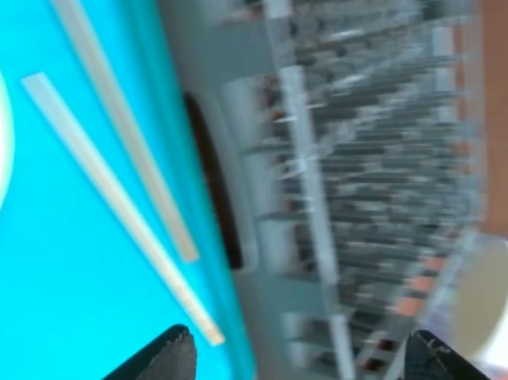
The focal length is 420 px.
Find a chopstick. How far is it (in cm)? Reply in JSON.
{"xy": [54, 109], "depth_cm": 23.7}
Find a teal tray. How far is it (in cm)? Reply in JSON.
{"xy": [54, 302], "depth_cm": 24.0}
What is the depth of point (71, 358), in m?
0.250
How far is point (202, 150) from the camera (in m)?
0.323
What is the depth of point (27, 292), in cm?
22.9
